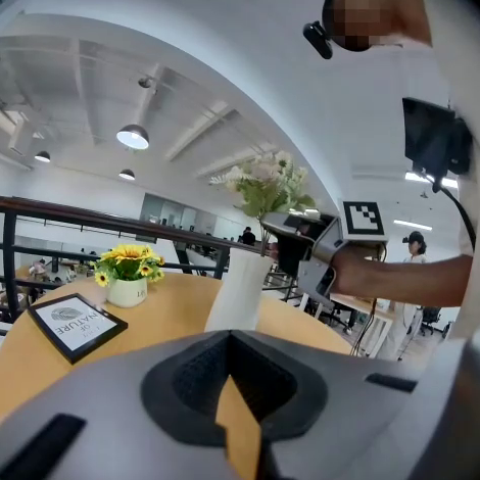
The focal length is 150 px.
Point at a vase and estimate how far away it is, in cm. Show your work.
Position in the image: (234, 310)
Endpoints: (219, 289), (260, 299)
Size in the image = √((260 − 219)² + (299 − 289)²) = 42 px
Physical size ≈ 6.5 cm
Depth = focal length × physical size ÷ size in the image = 150 × 6.5 ÷ 42 = 23.2 cm
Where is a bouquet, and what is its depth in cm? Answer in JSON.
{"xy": [128, 261], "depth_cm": 34.4}
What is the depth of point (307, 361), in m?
0.063
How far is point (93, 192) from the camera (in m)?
3.869
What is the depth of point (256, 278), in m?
0.219
